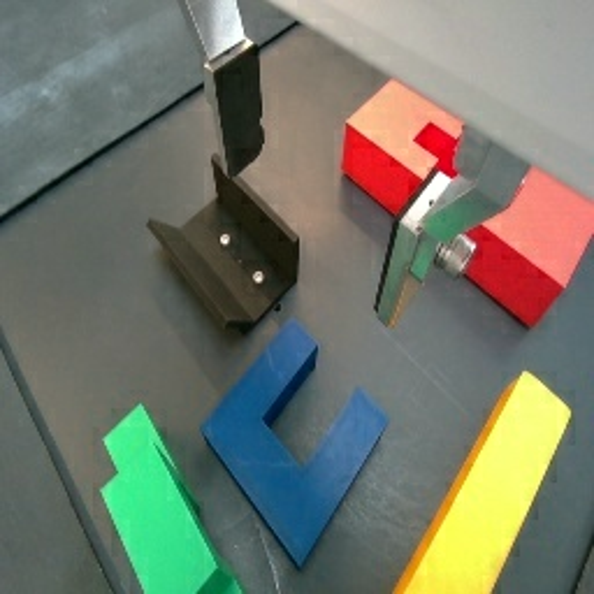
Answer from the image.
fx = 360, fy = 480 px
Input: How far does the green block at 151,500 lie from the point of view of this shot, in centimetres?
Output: Looking through the camera, the green block at 151,500 is about 17.8 centimetres away.
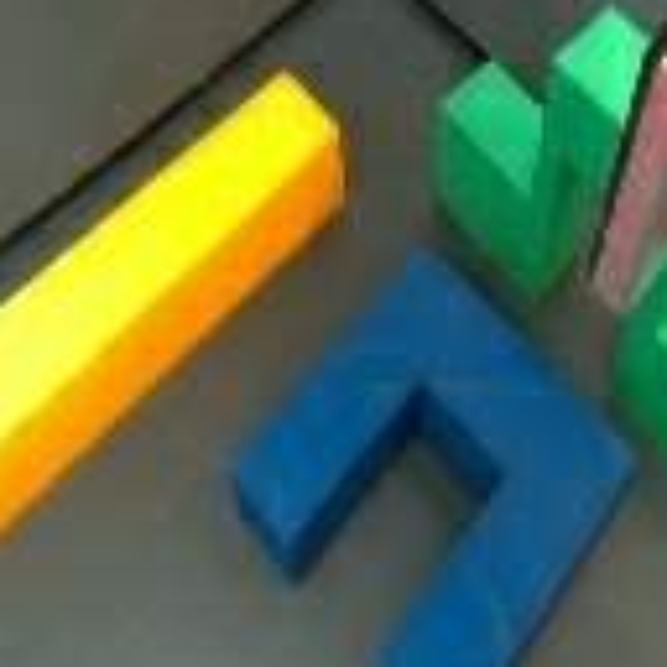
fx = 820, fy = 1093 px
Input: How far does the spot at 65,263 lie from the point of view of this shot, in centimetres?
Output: Looking through the camera, the spot at 65,263 is about 31.2 centimetres away.
